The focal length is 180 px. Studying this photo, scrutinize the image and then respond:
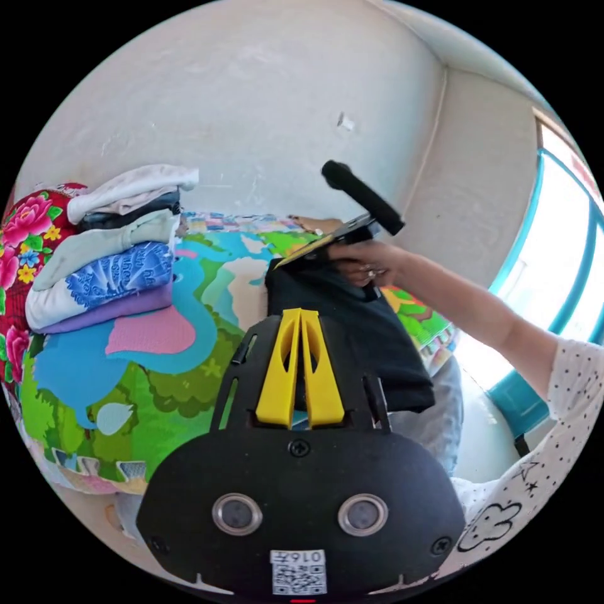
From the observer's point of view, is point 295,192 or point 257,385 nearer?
point 257,385

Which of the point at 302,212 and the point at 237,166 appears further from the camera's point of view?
the point at 302,212

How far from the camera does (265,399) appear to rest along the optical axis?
0.07 metres

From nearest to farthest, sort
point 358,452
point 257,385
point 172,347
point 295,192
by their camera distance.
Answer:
point 358,452 < point 257,385 < point 172,347 < point 295,192

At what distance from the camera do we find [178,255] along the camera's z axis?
513 millimetres

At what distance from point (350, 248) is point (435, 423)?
56.6 cm

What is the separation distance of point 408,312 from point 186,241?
875 mm

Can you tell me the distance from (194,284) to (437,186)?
7.995 ft

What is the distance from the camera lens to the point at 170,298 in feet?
1.08

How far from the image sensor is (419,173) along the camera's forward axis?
147.4 centimetres

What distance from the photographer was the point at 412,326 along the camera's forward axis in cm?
47.6

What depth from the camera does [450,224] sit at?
140.5 centimetres

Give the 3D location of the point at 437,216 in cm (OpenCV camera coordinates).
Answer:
(153.2, -102.6, 149.9)

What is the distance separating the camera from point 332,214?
1.42 meters

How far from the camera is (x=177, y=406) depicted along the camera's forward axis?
19.9cm

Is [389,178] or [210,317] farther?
[389,178]

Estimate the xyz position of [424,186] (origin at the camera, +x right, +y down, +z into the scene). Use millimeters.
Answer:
(1442, -1421, 1503)

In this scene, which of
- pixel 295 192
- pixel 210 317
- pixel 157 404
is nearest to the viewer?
pixel 157 404

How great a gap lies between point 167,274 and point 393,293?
679 mm

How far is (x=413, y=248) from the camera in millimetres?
1877

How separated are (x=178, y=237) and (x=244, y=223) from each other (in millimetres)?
452

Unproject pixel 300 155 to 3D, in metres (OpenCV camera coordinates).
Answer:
(-0.016, -1.030, 0.947)

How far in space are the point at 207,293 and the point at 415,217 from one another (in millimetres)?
2344
